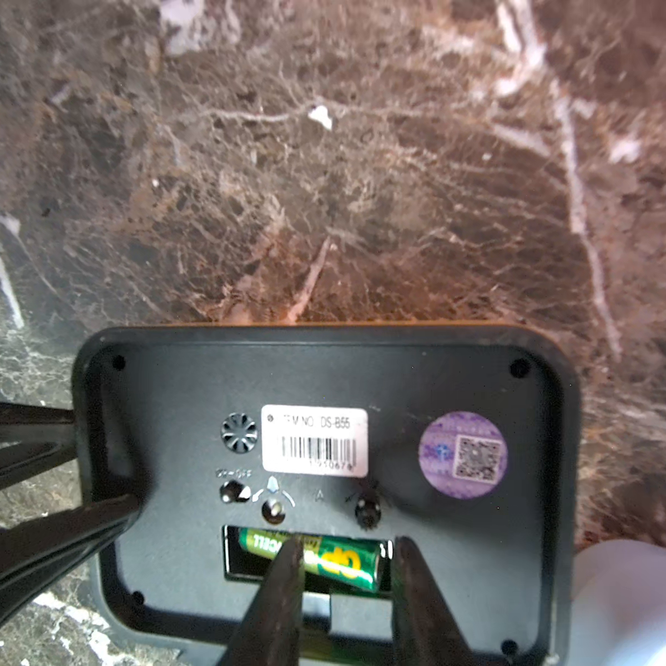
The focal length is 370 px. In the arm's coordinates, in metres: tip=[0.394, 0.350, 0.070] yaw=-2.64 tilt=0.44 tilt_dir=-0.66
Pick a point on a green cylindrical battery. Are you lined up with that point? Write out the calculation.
Green cylindrical battery: at (334, 563)
Where the gripper would land: (355, 524)
Gap right in the image ≈ -0.006 m
Gap up in the image ≈ -0.011 m
Image right, in the arm's axes = (cos(yaw), sin(yaw)) = (cos(-2.64), sin(-2.64)) = (-0.877, -0.481)
Image up, in the arm's axes = (-sin(yaw), cos(yaw)) = (0.481, -0.877)
Move = gap right × image right + gap up × image up = -0.006 × (-0.877, -0.481) + (-0.011) × (0.481, -0.877) = (0.000, 0.013) m
Target = tip + move = (0.394, 0.350) + (0.000, 0.013) = (0.394, 0.363) m
Distance to move = √(0.000² + 0.013²) = 0.013 m
Lined up (within 0.02 m)? 0.013 < 0.02, so yes
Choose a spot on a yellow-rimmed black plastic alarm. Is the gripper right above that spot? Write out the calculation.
Yellow-rimmed black plastic alarm: at (449, 381)
Where the gripper would land: (355, 524)
Gap right in the image ≈ 0.026 m
Gap up in the image ≈ 0.041 m
Image right, in the arm's axes = (cos(yaw), sin(yaw)) = (cos(-2.64), sin(-2.64)) = (-0.877, -0.481)
Image up, in the arm's axes = (-sin(yaw), cos(yaw)) = (0.481, -0.877)
Move = gap right × image right + gap up × image up = 0.026 × (-0.877, -0.481) + 0.041 × (0.481, -0.877) = (-0.003, -0.048) m
Target = tip + move = (0.394, 0.350) + (-0.003, -0.048) = (0.391, 0.302) m
Distance to move = √((-0.003)² + (-0.048)²) = 0.048 m
Lined up (within 0.02 m)? 0.048 ≥ 0.02, so no
